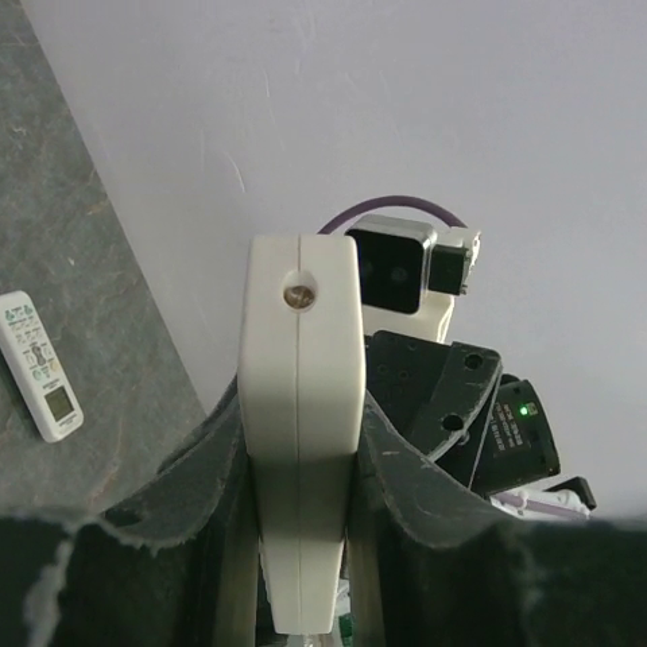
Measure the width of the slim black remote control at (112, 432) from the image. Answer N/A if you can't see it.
N/A

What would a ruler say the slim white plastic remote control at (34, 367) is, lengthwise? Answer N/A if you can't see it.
Roughly 130 mm at its longest.

